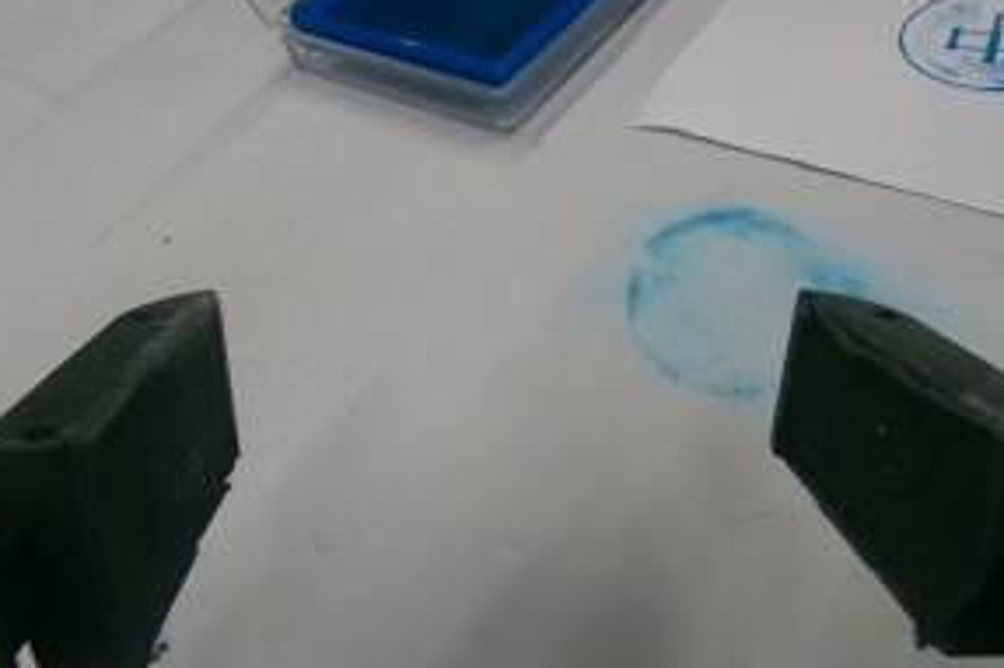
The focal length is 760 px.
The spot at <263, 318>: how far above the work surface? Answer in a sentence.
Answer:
It's 0.0 cm up.
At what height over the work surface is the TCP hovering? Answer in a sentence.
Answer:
The tips are 4.0 cm up.
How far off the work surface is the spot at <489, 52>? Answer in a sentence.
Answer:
It's 1.5 cm up.
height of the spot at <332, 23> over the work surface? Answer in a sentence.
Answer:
It's 1.5 cm up.
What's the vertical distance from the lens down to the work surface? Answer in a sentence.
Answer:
The camera is at 12.5 cm.
